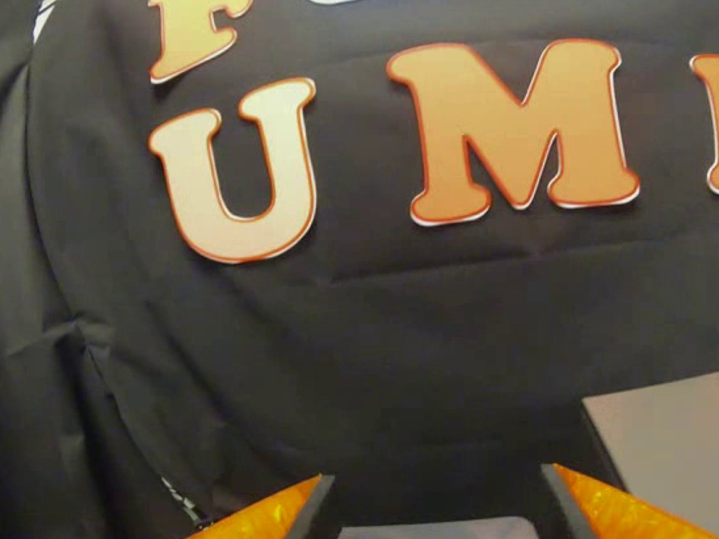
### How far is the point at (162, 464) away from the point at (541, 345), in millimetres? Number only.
968

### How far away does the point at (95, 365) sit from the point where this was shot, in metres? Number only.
0.87

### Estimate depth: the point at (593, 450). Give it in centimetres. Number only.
30

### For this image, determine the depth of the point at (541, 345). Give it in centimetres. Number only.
74

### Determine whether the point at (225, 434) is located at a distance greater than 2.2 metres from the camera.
No

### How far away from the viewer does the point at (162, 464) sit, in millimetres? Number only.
914

